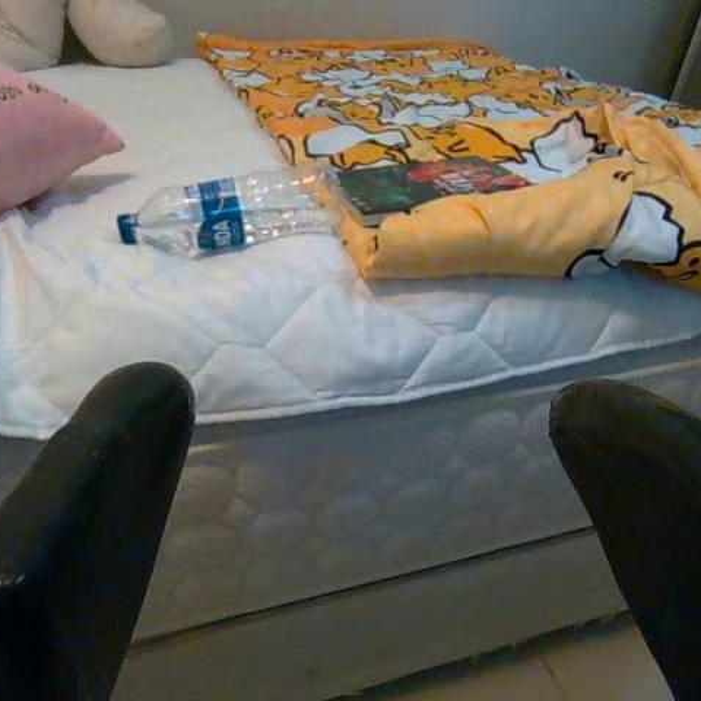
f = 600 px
the bottle grip opening: 6.6 centimeters.
est. length of the bottle: 19.7 centimeters.
camera depth of the bottle: 53.0 centimeters.
